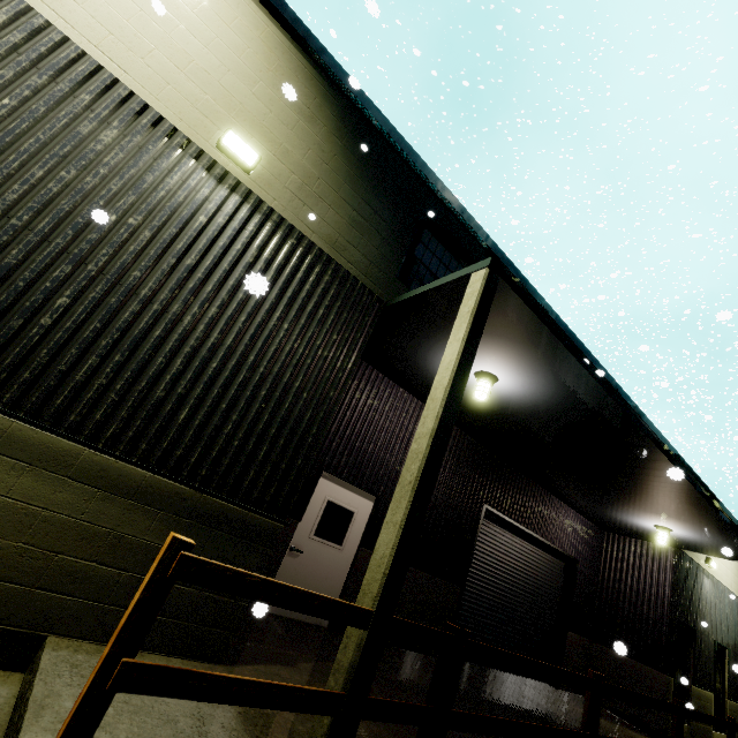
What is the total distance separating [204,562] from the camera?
2225mm

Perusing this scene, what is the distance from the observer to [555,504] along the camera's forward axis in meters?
11.4

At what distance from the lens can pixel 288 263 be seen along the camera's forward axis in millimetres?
4953

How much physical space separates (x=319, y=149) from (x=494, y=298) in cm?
338

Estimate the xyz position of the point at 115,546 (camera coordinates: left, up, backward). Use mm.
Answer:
(2452, -1715, -3574)

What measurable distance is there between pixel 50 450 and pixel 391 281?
469 cm

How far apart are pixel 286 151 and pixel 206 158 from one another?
3.73 ft

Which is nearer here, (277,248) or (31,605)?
(31,605)

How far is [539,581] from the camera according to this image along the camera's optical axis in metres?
11.0

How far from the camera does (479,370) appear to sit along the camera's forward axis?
251 inches

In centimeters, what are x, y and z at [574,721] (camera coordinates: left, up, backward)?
(-442, -757, -793)

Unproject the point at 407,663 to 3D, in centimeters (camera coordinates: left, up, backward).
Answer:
(-72, -548, -687)

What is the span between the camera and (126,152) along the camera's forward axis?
157 inches

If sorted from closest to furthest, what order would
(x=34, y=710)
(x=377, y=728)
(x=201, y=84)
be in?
(x=34, y=710), (x=377, y=728), (x=201, y=84)

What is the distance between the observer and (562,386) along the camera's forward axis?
5805mm

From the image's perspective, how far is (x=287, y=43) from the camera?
5324mm

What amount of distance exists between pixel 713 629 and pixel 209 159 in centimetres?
1938

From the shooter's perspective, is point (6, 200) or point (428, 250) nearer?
point (6, 200)

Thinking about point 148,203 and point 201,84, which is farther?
point 201,84

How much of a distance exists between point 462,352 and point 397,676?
5616 millimetres

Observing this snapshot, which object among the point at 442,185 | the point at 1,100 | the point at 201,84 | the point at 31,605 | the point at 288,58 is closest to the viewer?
the point at 31,605

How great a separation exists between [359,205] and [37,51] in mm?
3811

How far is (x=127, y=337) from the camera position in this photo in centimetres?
381
